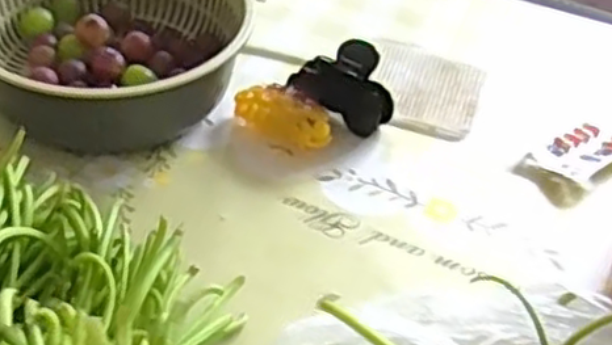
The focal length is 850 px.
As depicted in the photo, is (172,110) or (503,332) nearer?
(503,332)

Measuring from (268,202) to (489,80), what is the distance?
0.820ft

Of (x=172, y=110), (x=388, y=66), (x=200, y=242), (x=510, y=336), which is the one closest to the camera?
(x=510, y=336)

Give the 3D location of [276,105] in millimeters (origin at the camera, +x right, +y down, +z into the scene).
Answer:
(-23, -51, 665)

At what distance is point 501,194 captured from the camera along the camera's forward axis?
0.653 m

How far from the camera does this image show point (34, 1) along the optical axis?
710 mm

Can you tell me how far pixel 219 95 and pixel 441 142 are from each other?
17.7cm

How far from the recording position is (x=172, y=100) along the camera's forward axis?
645 millimetres

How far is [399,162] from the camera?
0.664m

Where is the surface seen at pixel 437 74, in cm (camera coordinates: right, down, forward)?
(11.0, -8.3, 75.0)

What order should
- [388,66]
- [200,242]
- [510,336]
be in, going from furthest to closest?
[388,66] → [200,242] → [510,336]

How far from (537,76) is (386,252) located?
274 mm

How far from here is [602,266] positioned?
1.981 ft

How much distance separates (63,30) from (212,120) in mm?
152

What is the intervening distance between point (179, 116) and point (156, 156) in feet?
0.123

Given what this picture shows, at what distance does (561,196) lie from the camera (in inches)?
25.99

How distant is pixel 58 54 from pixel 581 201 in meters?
0.417

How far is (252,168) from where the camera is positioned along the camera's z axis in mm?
640

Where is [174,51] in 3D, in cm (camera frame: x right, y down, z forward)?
(-10.9, -9.9, 70.1)

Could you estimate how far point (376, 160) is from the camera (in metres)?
0.662

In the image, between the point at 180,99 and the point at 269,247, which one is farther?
the point at 180,99

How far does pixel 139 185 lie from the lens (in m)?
0.610
